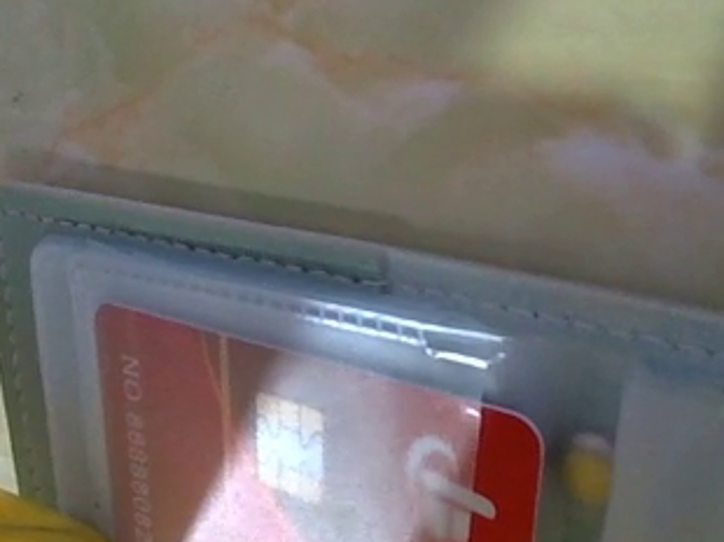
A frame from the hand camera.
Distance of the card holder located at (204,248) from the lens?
10.3 centimeters.
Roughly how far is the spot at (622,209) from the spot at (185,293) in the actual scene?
4.7 centimeters.
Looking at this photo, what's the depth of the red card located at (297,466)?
9.5 centimeters.
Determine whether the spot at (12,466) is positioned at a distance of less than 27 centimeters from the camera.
Yes.
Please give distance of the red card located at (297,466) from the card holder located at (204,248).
2.7 centimeters.
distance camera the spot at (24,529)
11.1 centimeters.
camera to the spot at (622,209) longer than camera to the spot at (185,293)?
No.
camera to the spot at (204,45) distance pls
9.6 centimeters.
